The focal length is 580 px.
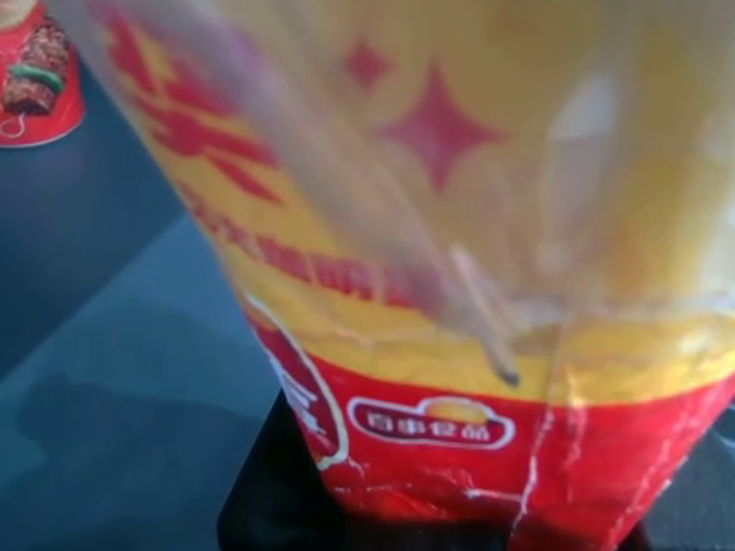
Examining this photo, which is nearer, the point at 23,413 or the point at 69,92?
the point at 23,413

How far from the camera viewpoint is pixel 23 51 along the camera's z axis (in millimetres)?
290

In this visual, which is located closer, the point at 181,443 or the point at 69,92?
the point at 181,443

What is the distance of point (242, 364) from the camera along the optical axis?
0.858 feet

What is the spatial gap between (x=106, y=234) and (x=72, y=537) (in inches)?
5.66

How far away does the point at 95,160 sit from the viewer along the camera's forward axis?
32.3 centimetres

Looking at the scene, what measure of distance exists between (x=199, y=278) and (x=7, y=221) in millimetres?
93

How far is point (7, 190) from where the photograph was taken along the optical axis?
29.9cm

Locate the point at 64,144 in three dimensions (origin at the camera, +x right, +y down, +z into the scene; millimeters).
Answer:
(-163, -71, 326)

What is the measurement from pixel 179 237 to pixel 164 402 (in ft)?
0.303

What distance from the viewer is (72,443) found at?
0.227 meters

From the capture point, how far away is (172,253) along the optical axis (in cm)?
29.4

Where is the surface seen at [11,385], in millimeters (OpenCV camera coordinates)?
(-139, 43, 238)

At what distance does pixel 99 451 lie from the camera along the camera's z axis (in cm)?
22.7

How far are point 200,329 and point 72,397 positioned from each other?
0.187 feet

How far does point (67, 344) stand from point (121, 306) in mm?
28

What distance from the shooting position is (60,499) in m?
0.214

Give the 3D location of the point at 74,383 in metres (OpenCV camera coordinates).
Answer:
(-0.118, 0.044, 0.243)

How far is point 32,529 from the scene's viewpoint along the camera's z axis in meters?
0.207

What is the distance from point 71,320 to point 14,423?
0.049m
